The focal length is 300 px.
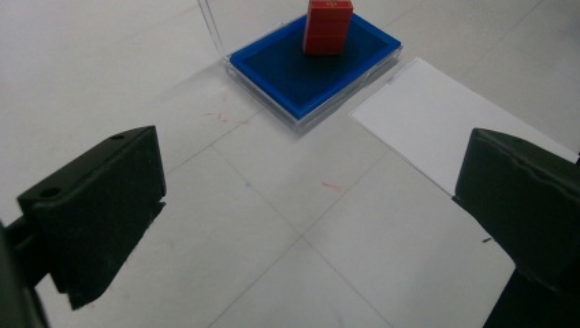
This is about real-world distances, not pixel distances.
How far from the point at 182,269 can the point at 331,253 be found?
0.088 metres

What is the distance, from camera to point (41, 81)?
235 mm

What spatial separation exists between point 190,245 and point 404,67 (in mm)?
235

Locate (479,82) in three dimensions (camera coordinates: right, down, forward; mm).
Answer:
(174, -75, 272)

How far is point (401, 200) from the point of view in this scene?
8.01 inches

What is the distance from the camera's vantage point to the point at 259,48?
9.85 inches

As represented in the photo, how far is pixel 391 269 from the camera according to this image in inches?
7.05

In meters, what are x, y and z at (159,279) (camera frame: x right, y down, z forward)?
(-0.074, 0.066, 0.168)

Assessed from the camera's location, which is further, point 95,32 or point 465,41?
point 465,41

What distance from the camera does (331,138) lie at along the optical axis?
0.742 feet

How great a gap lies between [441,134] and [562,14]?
10.58 inches

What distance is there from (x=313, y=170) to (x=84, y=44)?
0.231 metres

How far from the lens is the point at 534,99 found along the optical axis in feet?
0.873

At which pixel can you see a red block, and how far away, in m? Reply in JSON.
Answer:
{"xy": [326, 25], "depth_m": 0.227}

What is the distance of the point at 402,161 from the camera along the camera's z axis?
0.220m

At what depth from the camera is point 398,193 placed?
20.6 cm

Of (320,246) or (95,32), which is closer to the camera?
(320,246)

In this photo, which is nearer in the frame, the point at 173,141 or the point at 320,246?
the point at 320,246
